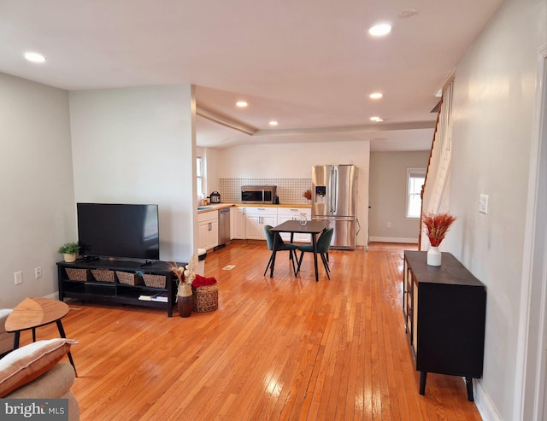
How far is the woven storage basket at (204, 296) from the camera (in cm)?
371.5
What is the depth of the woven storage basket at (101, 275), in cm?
390.4
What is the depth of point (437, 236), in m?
2.57
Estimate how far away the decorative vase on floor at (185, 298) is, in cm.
359.6
